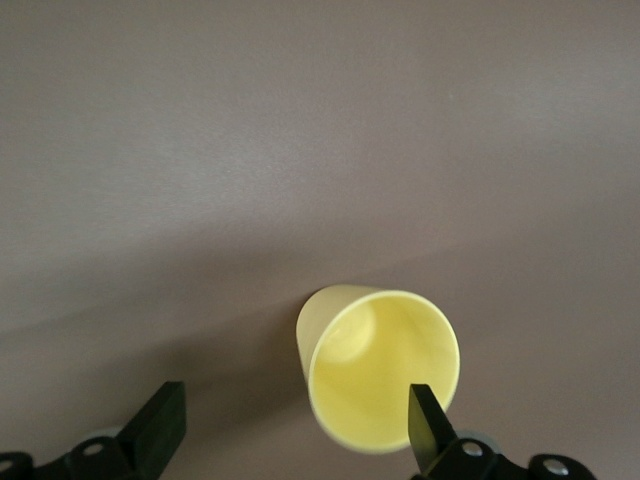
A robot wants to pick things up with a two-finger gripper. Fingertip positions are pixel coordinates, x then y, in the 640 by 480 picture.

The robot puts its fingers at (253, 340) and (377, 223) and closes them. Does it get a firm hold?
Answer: No

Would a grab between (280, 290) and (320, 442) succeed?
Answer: No

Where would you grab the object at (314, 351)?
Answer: [[312, 415], [418, 292]]

